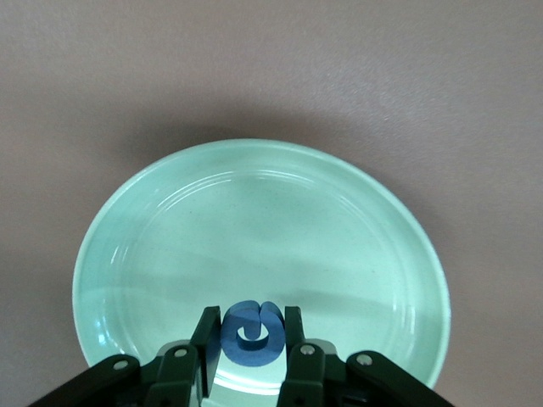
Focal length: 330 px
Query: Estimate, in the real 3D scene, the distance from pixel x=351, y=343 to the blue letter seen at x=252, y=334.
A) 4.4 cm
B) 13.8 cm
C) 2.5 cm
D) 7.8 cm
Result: D) 7.8 cm
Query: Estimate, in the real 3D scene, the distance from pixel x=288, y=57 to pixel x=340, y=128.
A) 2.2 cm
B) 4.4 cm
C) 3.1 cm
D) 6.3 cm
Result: B) 4.4 cm
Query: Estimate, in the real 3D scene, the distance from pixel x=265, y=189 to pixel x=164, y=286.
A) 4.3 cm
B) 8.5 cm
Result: B) 8.5 cm
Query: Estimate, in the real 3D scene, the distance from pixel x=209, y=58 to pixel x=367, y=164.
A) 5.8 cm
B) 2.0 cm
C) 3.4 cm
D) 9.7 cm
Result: D) 9.7 cm
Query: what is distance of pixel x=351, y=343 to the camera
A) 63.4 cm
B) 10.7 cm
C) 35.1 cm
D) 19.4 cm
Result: D) 19.4 cm
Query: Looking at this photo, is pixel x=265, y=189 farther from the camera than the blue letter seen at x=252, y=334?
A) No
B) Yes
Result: B) Yes
